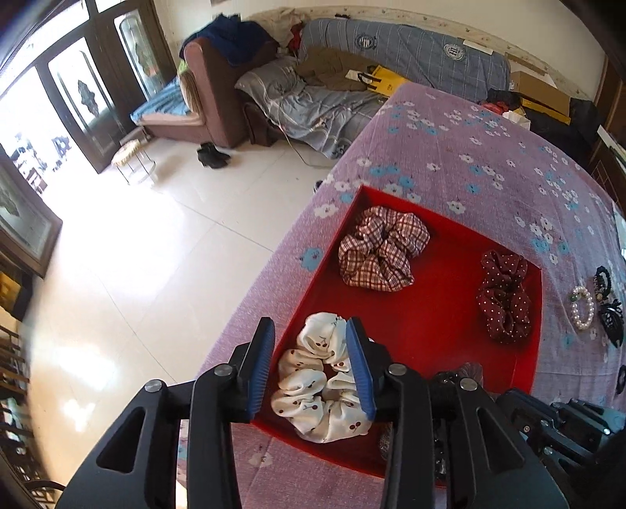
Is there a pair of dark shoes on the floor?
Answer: Yes, near the sofa.
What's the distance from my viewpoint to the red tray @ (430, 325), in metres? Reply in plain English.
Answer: It's 0.195 metres away.
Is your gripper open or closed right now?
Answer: Your question is about my gripper, and it is open.
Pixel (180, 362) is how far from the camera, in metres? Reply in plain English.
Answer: Pixel (180, 362) sits about 0.942 metres away.
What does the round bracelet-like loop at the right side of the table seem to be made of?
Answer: It seems to be made of pearl-like beads.
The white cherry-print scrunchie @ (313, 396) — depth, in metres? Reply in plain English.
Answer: The camera is 0.152 metres from the white cherry-print scrunchie @ (313, 396).
